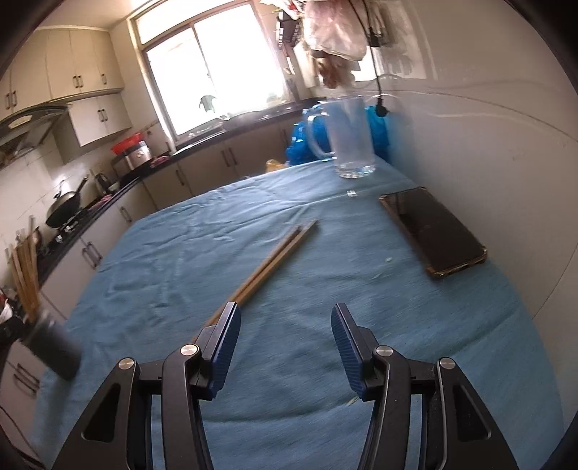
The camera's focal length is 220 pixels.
Question: What depth would a depth sensor at the camera report for the spot at pixel (387, 199)?
Answer: ~28 centimetres

Question: Say the depth of the spot at pixel (447, 246).
Answer: ~19 centimetres

Question: The spot at pixel (337, 136) is how far from the camera?
Answer: ~35 centimetres

Question: depth from camera for the spot at pixel (253, 123)
Answer: ~122 centimetres

Question: Is the spot at pixel (234, 154) nearer to the camera than the spot at pixel (356, 153), or the other way round?
Answer: the spot at pixel (356, 153)

Question: From where this photo was taken, how far away is the spot at pixel (152, 249)?
Answer: ~38 centimetres

Question: Please determine how far apart the spot at pixel (387, 199) and the spot at pixel (337, 136) are.
Answer: ~16 centimetres

